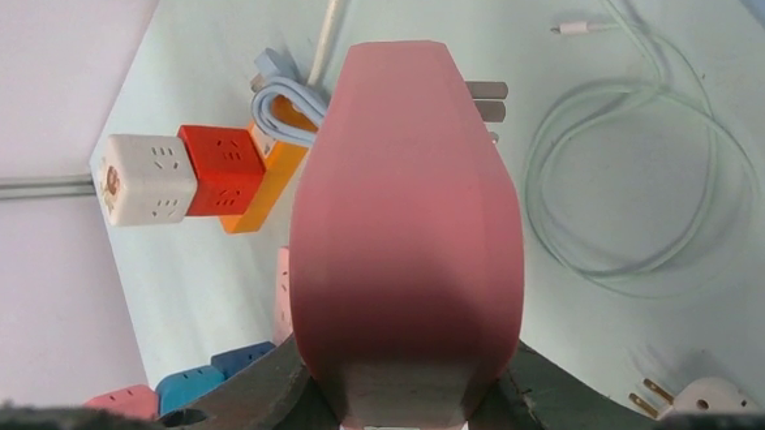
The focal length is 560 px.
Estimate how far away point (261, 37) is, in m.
0.534
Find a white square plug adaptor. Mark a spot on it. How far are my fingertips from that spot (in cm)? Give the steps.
Where the fingertips would meet: pixel (405, 308), depth ≈ 14.9 cm
White square plug adaptor: pixel (147, 183), depth ≈ 42.8 cm
Ahead = object depth − fingertip depth = 42.8 − 14.9 = 27.9 cm
Right of the fingertips ≈ -19.8 cm
Down from the fingertips ≈ -6.4 cm
Distance = √(ahead² + right² + down²) = √(27.9² + (-19.8)² + (-6.4)²) = 34.8 cm
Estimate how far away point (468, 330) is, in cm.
8.3
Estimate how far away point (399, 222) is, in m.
0.083
